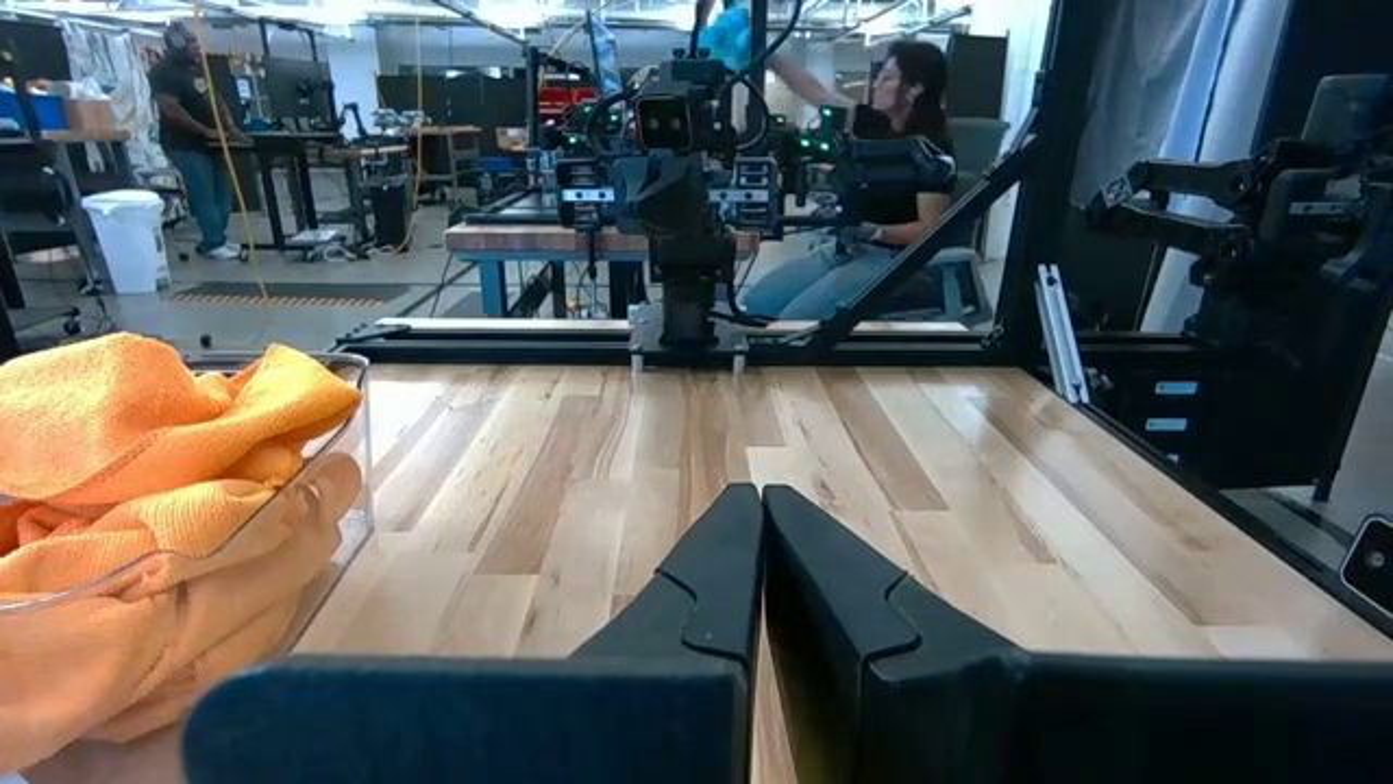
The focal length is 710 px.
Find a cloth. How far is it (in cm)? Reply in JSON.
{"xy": [162, 519], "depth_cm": 27.8}
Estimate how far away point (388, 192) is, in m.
4.733
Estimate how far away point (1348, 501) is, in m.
2.330
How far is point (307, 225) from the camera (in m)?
4.956
